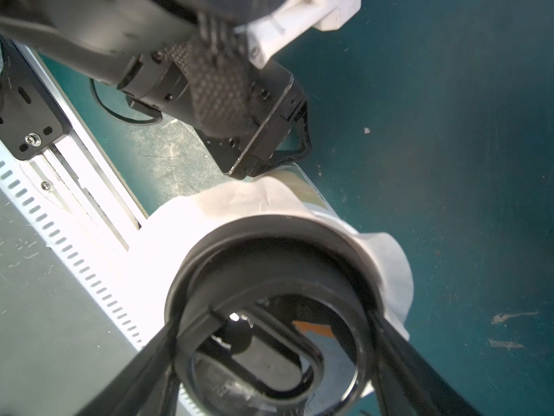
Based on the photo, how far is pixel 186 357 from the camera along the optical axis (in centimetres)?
8.2

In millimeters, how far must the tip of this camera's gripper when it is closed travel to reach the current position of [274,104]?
108

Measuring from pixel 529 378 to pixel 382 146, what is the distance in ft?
1.309

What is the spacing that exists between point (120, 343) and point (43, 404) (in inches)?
7.47

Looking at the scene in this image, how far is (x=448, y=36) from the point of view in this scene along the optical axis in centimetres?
21.9

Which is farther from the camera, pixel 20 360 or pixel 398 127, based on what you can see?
pixel 20 360

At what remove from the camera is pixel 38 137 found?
9.01 inches

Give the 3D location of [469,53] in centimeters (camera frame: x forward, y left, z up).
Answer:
(22.4, -18.1, 13.6)

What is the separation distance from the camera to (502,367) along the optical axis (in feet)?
1.150

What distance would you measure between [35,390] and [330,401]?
0.507 meters

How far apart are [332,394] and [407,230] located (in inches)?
9.00

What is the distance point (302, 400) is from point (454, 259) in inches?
11.19

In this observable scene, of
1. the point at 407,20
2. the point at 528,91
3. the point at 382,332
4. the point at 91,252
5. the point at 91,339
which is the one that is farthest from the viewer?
the point at 91,339

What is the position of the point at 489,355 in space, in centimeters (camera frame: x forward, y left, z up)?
(34.3, -29.6, -19.1)

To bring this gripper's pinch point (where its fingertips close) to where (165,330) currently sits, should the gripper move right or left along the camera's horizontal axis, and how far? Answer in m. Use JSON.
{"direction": "left", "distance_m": 0.039}

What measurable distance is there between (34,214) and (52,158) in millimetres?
74

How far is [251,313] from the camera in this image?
0.082 meters

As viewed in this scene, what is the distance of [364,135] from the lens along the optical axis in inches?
9.64

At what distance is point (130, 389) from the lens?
65 mm

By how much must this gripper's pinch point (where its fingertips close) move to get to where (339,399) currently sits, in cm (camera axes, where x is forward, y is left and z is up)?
(0.2, -2.9, -2.5)

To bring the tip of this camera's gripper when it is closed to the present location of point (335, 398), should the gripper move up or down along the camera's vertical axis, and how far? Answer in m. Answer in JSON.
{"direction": "down", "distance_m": 0.024}

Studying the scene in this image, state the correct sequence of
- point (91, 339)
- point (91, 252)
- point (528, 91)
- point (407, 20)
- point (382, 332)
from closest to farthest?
point (382, 332) → point (407, 20) → point (528, 91) → point (91, 252) → point (91, 339)

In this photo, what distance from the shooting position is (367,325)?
0.087 m

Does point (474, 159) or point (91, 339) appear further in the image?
point (91, 339)

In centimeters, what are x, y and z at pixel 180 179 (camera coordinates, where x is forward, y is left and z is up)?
(25.6, 10.9, 3.0)

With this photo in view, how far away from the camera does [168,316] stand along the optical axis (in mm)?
96

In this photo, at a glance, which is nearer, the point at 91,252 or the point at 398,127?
the point at 398,127
